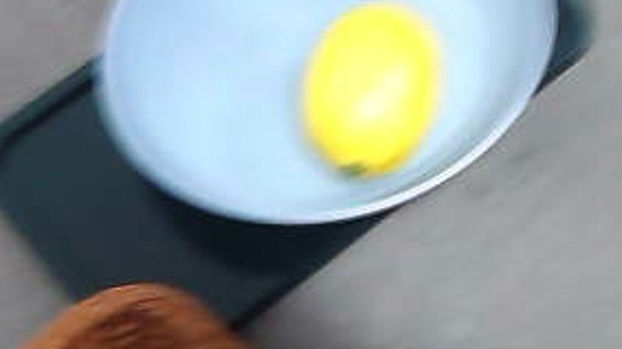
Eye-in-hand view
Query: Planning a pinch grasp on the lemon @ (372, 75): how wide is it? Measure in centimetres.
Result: 5.8 centimetres
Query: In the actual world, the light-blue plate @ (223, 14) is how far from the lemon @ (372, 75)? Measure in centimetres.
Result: 12.8 centimetres
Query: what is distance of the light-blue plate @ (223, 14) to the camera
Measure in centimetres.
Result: 50.7 centimetres
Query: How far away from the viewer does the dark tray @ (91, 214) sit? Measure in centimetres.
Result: 46.9 centimetres
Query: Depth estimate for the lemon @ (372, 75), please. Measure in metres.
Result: 0.411 metres
